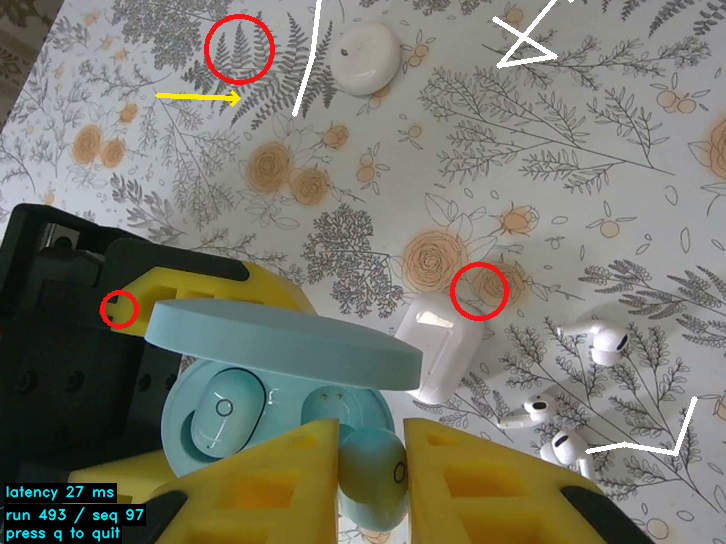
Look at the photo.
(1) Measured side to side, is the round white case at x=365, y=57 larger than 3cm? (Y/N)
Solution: Y
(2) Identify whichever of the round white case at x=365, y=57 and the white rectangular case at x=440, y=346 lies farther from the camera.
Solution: The round white case.
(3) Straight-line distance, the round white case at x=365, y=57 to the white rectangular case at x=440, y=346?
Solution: The distance is about 19.4cm.
